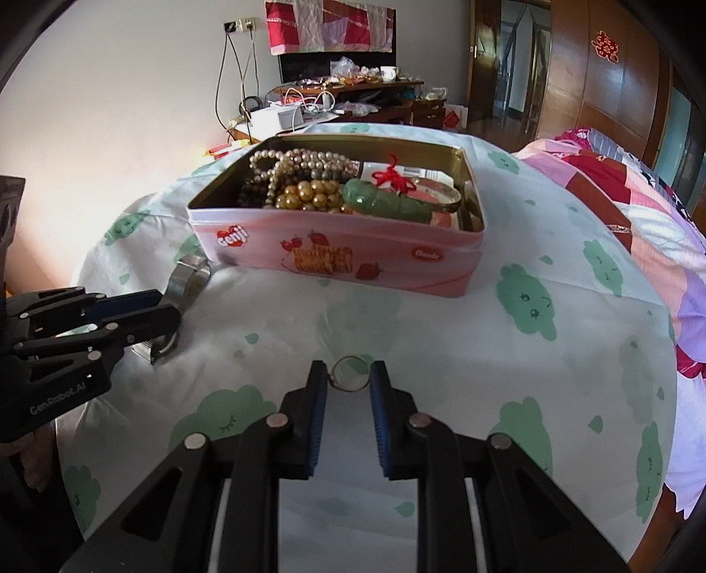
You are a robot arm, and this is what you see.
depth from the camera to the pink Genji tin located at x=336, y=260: 0.16 m
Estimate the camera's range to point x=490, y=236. 0.19 m
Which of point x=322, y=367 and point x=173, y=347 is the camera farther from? point x=173, y=347
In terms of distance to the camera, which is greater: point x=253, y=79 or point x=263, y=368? point x=253, y=79
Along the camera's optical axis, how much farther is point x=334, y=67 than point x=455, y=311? 0.90 m
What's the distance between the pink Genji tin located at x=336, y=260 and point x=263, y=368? 0.07 m
